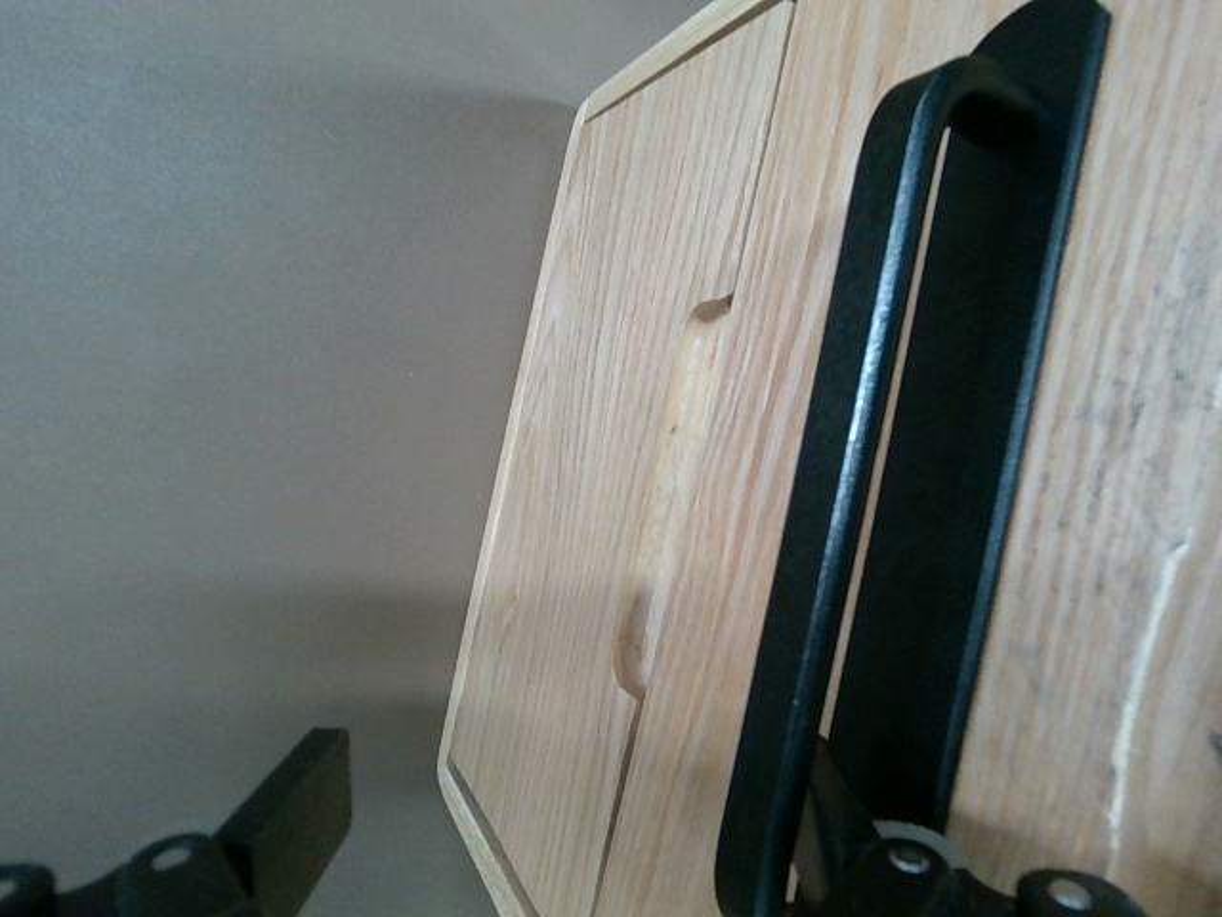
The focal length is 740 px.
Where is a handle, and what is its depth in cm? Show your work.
Position in the image: (1012, 104)
Endpoints: (803, 435), (1015, 479)
Size in pixels = √((1015 - 803)² + (479 - 435)²) = 217 px
Physical size ≈ 3.8 cm
Depth = focal length × physical size / size in pixels = 740 × 3.8 / 217 = 13.0 cm
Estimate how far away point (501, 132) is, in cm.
33.6
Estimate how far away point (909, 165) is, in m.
0.122
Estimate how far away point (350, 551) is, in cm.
33.1
